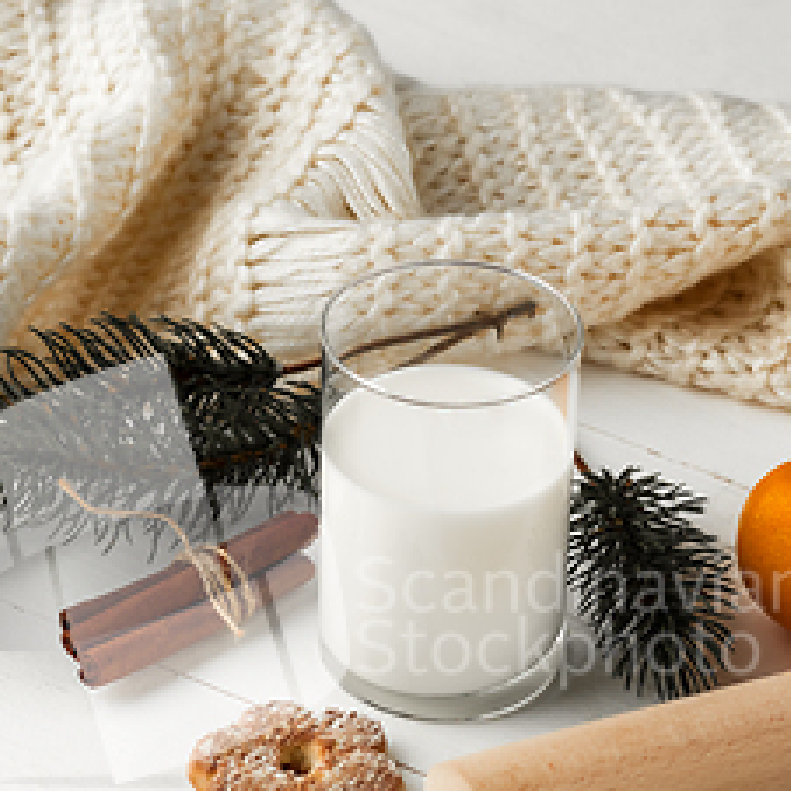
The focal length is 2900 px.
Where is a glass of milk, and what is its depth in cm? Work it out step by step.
Pixel: (446, 488)
Endpoints: (439, 715), (453, 264)
Span in the image = √((453 − 439)² + (715 − 264)²) = 451 px
True span ≈ 11.8 cm
Depth = focal length × true span / span in the image = 2900 × 11.8 / 451 = 75.9 cm
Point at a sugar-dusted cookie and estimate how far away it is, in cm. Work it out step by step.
Pixel: (295, 775)
Endpoints: (187, 775), (397, 771)
Span in the image = √((397 − 187)² + (775 − 771)²) = 210 px
True span ≈ 5.4 cm
Depth = focal length × true span / span in the image = 2900 × 5.4 / 210 = 74.6 cm
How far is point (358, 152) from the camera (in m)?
0.915
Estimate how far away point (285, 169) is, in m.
0.919
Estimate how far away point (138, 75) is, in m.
0.918
